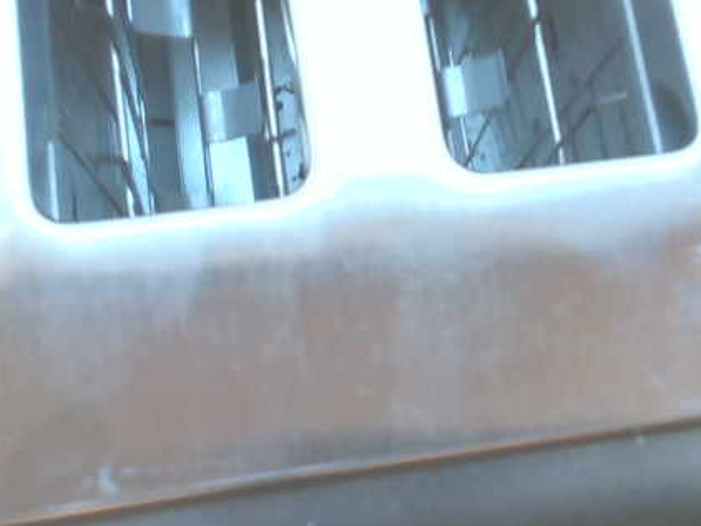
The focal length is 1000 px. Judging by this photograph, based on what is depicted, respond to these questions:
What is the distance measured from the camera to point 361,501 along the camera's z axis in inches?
5.30

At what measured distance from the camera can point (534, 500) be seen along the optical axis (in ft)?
0.448

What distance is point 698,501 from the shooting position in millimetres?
139

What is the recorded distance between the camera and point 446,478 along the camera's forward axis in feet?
0.445

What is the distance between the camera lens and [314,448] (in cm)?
13.3

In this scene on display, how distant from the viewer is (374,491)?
135 mm

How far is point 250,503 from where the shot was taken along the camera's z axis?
0.134 meters

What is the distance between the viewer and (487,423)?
0.135m

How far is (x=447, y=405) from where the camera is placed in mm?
135
